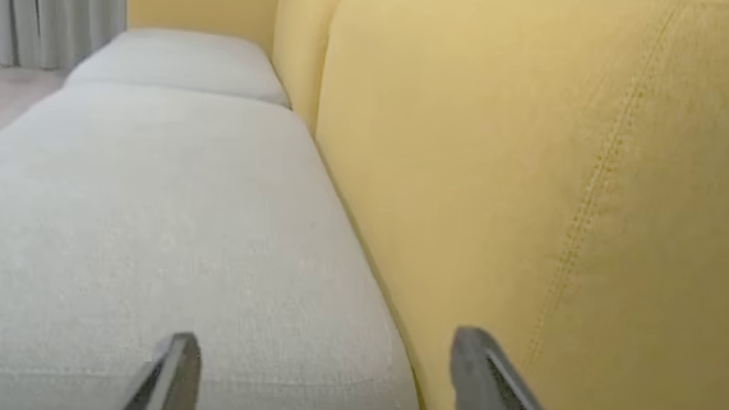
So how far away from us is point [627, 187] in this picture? 417 millimeters
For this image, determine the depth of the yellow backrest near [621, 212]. 421 millimeters
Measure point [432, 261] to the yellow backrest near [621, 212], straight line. 219 millimeters
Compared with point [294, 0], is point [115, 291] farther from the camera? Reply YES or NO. NO
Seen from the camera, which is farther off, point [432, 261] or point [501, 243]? point [432, 261]
